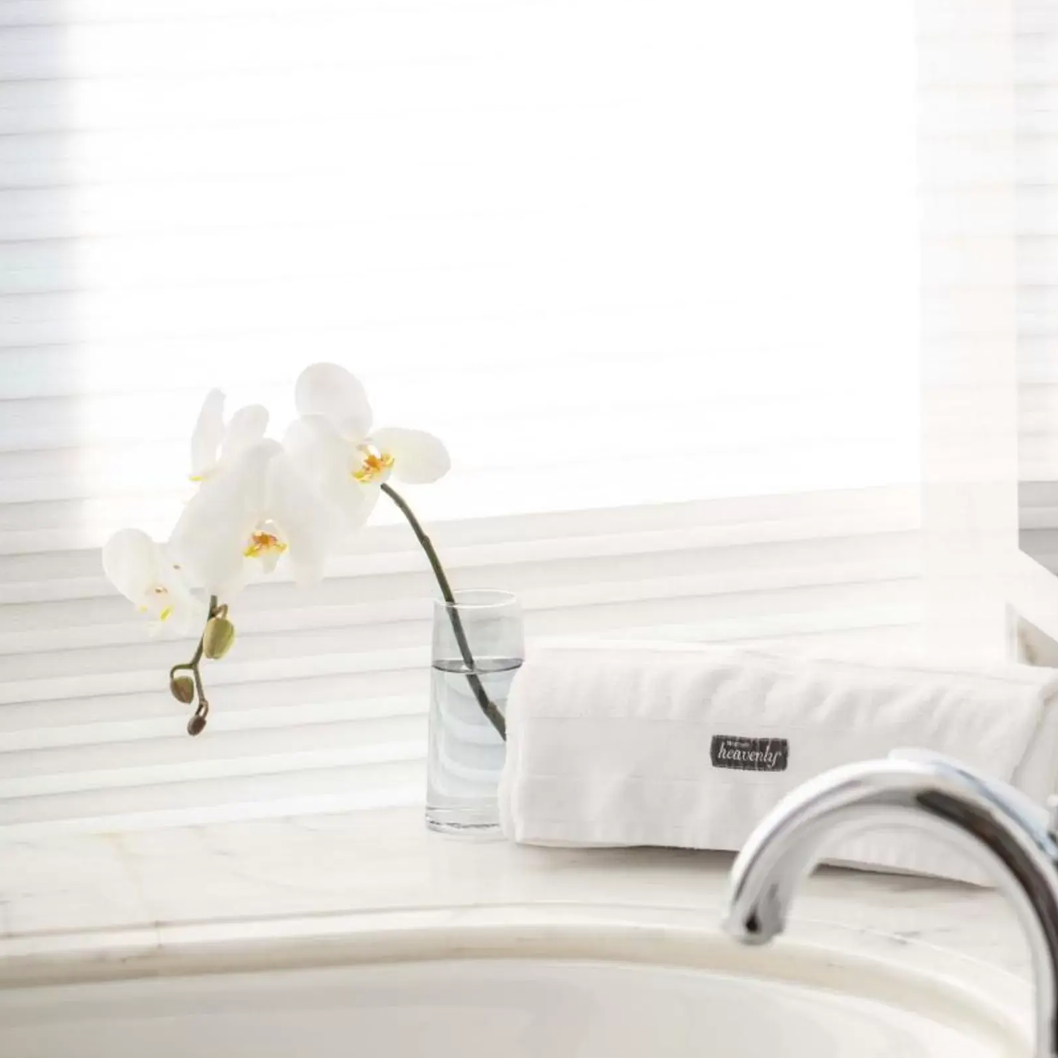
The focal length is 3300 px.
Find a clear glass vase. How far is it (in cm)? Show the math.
Position in the image: (471, 708)
Edge pixels: (459, 832), (481, 589)
Size in pixels = sqrt((481 - 459)**2 + (832 - 589)**2) = 244 px
Real size ~ 14.7 cm
Distance from the camera = focal length * real size / size in pixels = 3300 * 14.7 / 244 = 198.8 cm
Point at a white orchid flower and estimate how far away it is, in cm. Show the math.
Position in the image: (254, 523)
Edge pixels: (174, 555), (320, 497)
Size in pixels = sqrt((320 - 174)**2 + (555 - 497)**2) = 157 px
Real size ~ 9.1 cm
Distance from the camera = focal length * real size / size in pixels = 3300 * 9.1 / 157 = 191.3 cm
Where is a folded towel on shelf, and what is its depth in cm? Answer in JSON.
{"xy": [769, 744], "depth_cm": 189.7}
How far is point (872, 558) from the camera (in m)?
2.247
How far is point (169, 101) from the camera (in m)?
2.095
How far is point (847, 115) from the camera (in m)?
2.185
